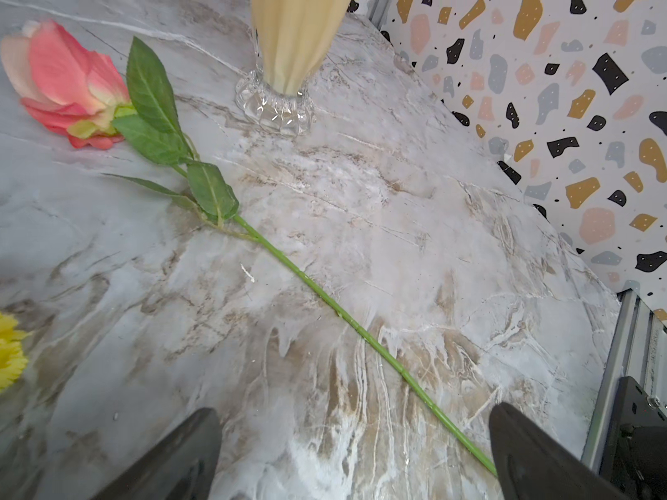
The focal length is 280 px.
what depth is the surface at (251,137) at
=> About 29.8 centimeters from the camera.
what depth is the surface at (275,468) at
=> About 16.9 centimeters from the camera.
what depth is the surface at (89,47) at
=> About 28.1 centimeters from the camera.
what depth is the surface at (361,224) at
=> About 29.4 centimeters from the camera.
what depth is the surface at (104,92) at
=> About 21.5 centimeters from the camera.
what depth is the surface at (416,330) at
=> About 25.3 centimeters from the camera.
